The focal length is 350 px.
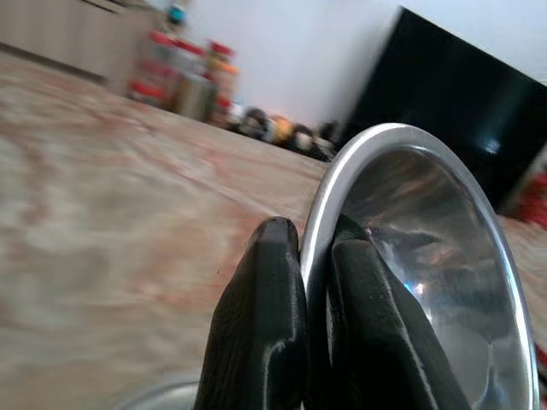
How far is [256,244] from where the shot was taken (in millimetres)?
75

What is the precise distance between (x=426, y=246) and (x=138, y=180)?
1.322 feet

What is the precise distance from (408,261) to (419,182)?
0.123 feet

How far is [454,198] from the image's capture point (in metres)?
0.150

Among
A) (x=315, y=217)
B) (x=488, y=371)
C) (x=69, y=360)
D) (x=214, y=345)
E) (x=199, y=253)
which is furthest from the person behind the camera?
(x=199, y=253)

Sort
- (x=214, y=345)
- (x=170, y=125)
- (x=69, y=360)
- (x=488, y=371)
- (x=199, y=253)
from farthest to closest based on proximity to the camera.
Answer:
(x=170, y=125), (x=199, y=253), (x=69, y=360), (x=488, y=371), (x=214, y=345)

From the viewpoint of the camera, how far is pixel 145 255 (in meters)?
0.340

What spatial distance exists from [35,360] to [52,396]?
0.092 feet

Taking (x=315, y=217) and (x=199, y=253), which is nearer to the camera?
(x=315, y=217)

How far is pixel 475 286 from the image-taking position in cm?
15.2

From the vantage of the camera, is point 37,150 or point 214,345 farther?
point 37,150

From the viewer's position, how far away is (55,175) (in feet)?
1.308

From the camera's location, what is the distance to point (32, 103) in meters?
0.540

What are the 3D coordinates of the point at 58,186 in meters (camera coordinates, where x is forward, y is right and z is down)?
(0.383, -0.241, -0.022)

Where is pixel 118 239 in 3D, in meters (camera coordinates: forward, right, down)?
(0.346, -0.157, 0.033)

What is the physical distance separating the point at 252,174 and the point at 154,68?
694 millimetres

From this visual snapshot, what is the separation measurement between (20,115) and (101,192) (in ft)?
0.702

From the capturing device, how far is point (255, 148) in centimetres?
82.0

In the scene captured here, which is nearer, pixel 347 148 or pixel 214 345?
pixel 214 345

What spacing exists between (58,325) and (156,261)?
106 mm

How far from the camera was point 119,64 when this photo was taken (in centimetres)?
91.3

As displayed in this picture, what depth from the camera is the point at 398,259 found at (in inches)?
6.19

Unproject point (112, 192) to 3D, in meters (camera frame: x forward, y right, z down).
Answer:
(0.413, -0.195, -0.016)
